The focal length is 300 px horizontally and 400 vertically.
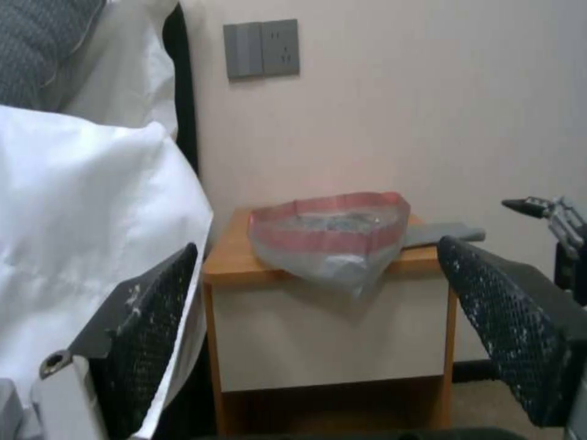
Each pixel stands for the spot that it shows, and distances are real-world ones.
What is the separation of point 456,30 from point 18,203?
81.1cm

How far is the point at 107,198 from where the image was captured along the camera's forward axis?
14.1cm

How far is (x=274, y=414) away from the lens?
0.739 metres

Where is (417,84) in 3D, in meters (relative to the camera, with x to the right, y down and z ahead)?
(0.295, -0.249, 0.711)

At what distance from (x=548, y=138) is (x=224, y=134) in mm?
816

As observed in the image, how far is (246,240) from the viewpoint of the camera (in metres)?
0.551

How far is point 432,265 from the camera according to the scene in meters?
0.434

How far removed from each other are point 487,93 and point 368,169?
31.4 cm

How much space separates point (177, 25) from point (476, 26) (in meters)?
0.678

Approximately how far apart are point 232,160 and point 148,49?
252 millimetres

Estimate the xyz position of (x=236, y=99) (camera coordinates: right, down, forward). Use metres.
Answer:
(-0.137, -0.222, 0.709)

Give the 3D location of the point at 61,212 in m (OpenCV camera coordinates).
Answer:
(-0.107, -0.004, 0.136)

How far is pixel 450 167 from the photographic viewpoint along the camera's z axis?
0.762 metres

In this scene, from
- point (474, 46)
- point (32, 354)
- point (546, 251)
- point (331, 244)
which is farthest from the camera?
point (546, 251)

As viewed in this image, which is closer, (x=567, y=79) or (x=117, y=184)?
(x=117, y=184)

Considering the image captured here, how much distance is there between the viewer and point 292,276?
0.449m

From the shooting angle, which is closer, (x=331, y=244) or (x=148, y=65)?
(x=331, y=244)

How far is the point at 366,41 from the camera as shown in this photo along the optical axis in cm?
68.5

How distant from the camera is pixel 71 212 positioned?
0.137 m

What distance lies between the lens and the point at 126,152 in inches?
5.79

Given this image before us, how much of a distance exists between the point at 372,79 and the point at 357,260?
0.449 m

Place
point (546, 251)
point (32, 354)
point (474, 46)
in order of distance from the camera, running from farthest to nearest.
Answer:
point (546, 251) → point (474, 46) → point (32, 354)

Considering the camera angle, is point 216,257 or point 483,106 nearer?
point 216,257
